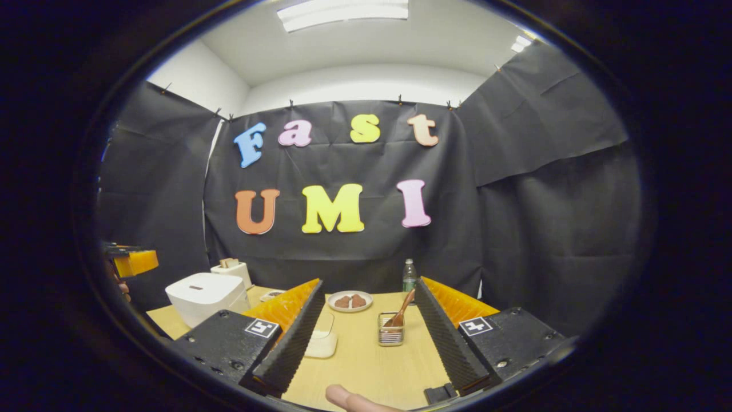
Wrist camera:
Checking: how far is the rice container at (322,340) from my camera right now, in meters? Close to 0.410 meters.
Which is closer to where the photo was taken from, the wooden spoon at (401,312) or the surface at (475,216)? Closer: the wooden spoon at (401,312)
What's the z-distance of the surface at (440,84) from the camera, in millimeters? 1279 millimeters, roughly.
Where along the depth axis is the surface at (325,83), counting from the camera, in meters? Roughly 1.374 meters from the viewpoint.
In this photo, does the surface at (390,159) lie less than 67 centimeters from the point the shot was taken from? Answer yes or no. no
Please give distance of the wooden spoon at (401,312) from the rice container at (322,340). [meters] The distance is about 0.266 meters.
